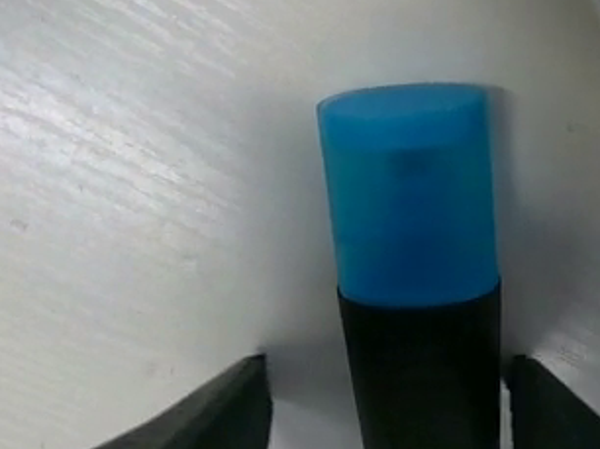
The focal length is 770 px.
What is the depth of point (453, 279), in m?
0.121
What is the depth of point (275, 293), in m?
0.141
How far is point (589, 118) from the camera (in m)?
0.125
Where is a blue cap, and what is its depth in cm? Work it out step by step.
Location: (406, 149)
Edge pixels: (402, 87), (413, 306)
Apparent size = √((413 - 402)² + (306 - 87)²) = 219 px
Actual size ≈ 3.4 cm
Depth = focal length · actual size / apparent size = 770 · 3.4 / 219 = 12.0 cm
